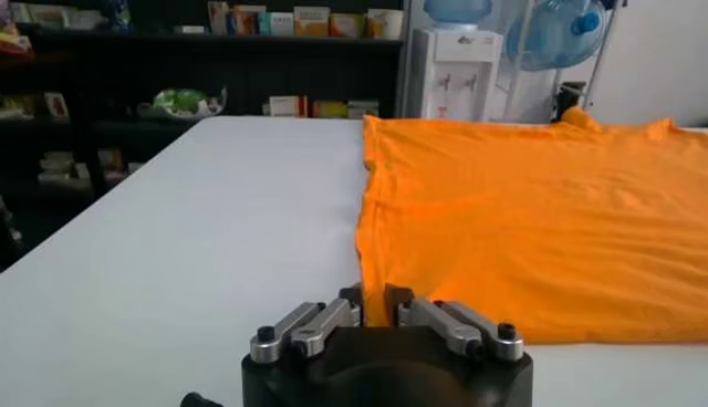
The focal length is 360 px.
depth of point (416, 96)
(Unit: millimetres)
Somewhere near 1545 mm.
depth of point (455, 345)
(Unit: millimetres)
Somewhere near 155 mm.
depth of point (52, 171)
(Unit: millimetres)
Somewhere near 1862 mm.
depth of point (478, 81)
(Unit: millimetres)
Somewhere near 1466 mm.
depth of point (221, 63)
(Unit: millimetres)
Somewhere near 1713 mm.
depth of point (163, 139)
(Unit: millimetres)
Somewhere near 1893 mm.
